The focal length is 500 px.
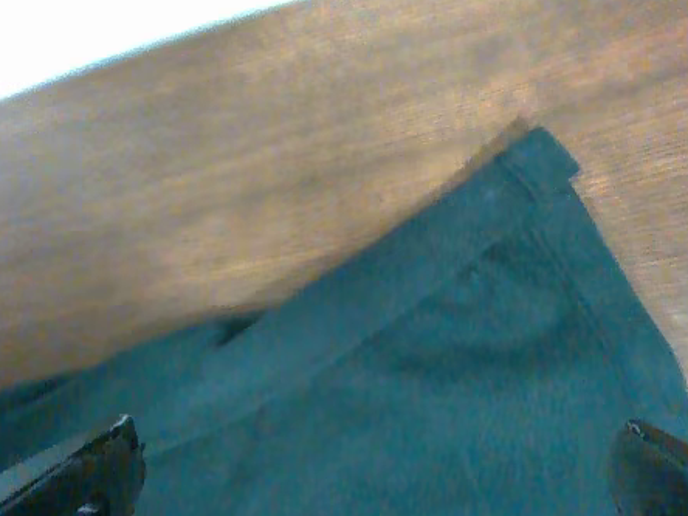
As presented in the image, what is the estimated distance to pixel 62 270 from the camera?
0.296m

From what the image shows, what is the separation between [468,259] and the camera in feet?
0.747

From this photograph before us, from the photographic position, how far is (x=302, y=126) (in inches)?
10.56

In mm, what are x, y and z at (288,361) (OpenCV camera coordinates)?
(-26, 50, 246)

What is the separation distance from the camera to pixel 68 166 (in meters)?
0.309

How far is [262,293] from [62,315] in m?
0.122

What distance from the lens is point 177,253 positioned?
276 millimetres

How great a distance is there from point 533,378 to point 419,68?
161 millimetres

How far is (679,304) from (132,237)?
10.75 inches

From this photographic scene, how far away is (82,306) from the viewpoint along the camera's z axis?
0.288 m

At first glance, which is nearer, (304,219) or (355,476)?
(355,476)

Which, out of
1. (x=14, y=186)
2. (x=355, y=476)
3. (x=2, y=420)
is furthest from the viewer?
(x=14, y=186)

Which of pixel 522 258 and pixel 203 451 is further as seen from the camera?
pixel 203 451

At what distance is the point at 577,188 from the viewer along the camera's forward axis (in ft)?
0.725

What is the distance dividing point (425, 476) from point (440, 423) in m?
0.024

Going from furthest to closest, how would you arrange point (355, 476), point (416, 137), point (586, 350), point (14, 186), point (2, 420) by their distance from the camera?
1. point (14, 186)
2. point (2, 420)
3. point (416, 137)
4. point (355, 476)
5. point (586, 350)

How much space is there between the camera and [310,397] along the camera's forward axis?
24.0 centimetres

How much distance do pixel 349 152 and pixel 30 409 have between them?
8.78 inches

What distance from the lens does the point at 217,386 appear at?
0.255m

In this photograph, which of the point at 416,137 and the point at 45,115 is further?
the point at 45,115

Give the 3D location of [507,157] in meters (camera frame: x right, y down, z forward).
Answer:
(0.076, -0.047, 0.230)

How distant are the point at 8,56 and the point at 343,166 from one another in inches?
8.24

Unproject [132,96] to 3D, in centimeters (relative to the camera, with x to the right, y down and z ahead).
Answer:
(-12.5, -9.5, 30.5)
